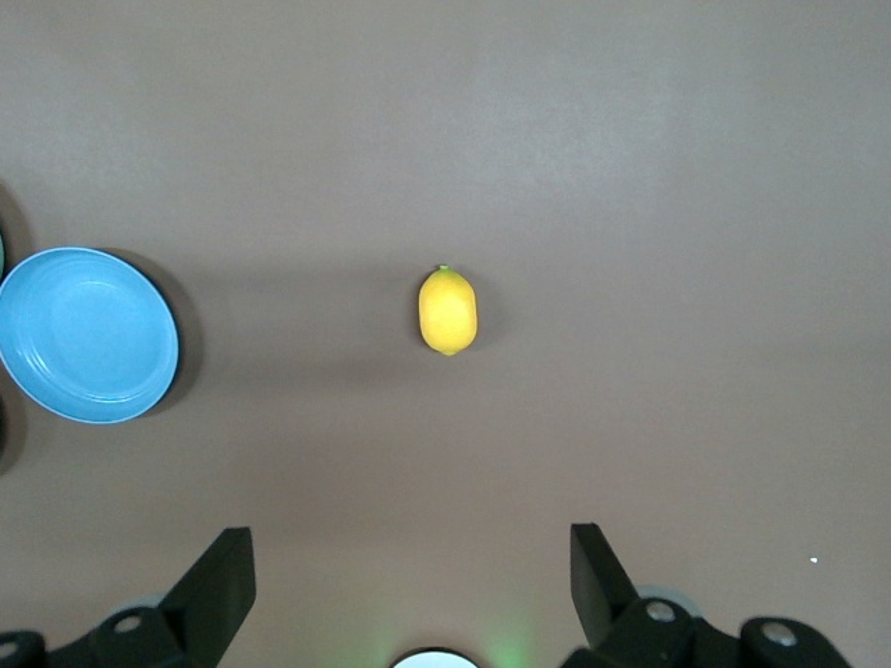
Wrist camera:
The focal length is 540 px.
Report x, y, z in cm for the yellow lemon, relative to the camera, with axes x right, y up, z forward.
(-0.1, 3.6, 53.5)
